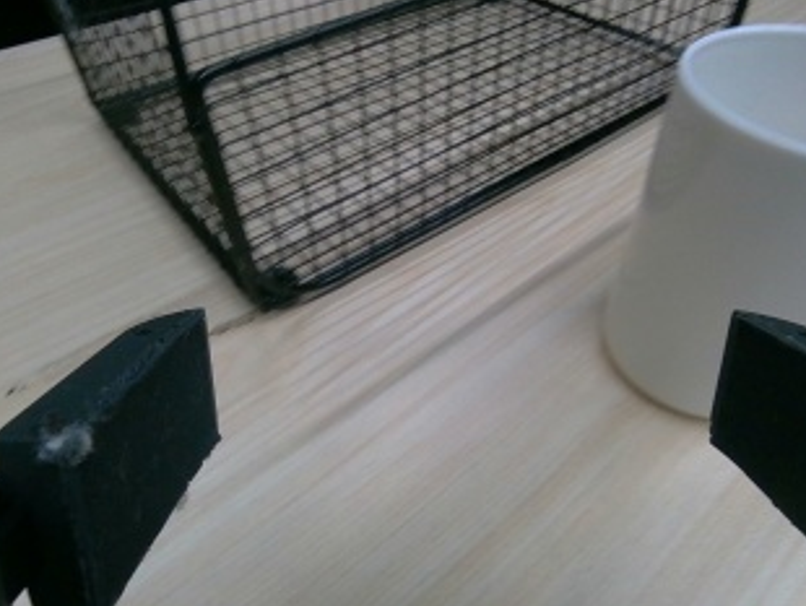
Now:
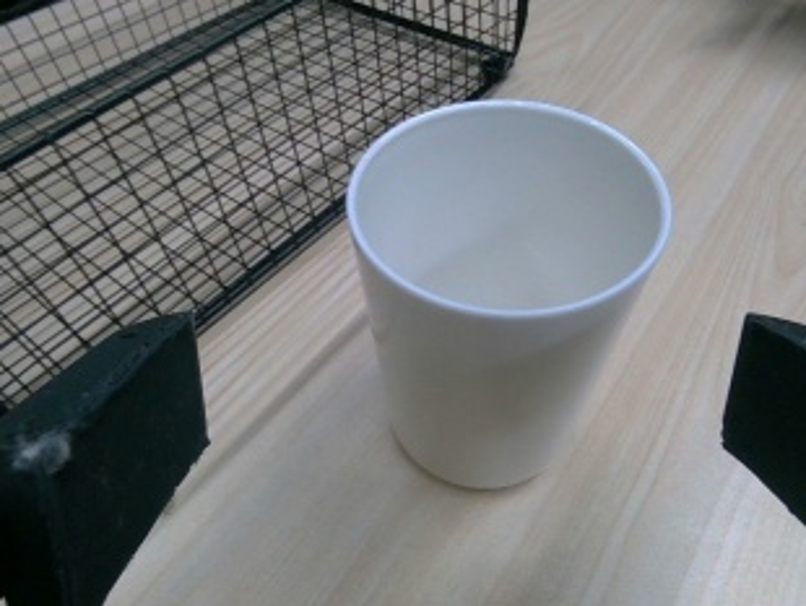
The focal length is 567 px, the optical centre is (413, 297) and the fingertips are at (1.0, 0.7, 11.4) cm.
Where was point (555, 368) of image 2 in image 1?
out of view
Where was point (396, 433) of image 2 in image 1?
[611, 350]
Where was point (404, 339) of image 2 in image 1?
[693, 200]
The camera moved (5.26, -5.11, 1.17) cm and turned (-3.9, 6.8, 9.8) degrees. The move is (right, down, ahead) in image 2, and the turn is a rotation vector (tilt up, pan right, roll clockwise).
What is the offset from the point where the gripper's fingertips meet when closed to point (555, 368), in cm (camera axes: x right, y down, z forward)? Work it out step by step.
Match in image 1: out of view, so can't triangulate
Depth by eye ≈ 12.3 cm
Right of the camera = (x − centre x) × depth ÷ focal length = (555 − 413) × 12.3 ÷ 567 = 3.1 cm
Down from the camera = (y − centre y) × depth ÷ focal length = (368 − 297) × 12.3 ÷ 567 = 1.5 cm
Offset = (right, down, depth) − fingertips = (3.1, 1.5, 12.3) − (1.0, 0.7, 11.4) = (2.1, 0.8, 0.9) cm
Would closing now pinch that exact spot? maybe
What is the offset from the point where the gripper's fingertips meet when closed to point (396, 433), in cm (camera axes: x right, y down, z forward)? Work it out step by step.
Match in image 1: (611, 350)
Lens distortion: small
With the camera's turn undone = (611, 350) rotated by (3.9, -6.8, -9.8) degrees = (541, 283)
Shift in y = 283 − 433 = -150 px
Pixels from centre = 283 − 297 = -14 px
Depth = (focal length × move down − pixels from centre × move ahead) ÷ shift = (567 × (-5.11) − (-14) × 1.17) ÷ (-150) = (-2897.37 − (-16.38)) ÷ (-150) = -2880.99 ÷ (-150) = 19.2 cm
Right of the camera = (x − centre x) × depth ÷ focal length = (396 − 413) × 19.2 ÷ 567 = -0.6 cm
Down from the camera = (y − centre y) × depth ÷ focal length = (433 − 297) × 19.2 ÷ 567 = 4.6 cm
Offset = (right, down, depth) − fingertips = (-0.6, 4.6, 19.2) − (1.0, 0.7, 11.4) = (-1.6, 3.9, 7.8) cm
Would closing now pinch that exact spot? no
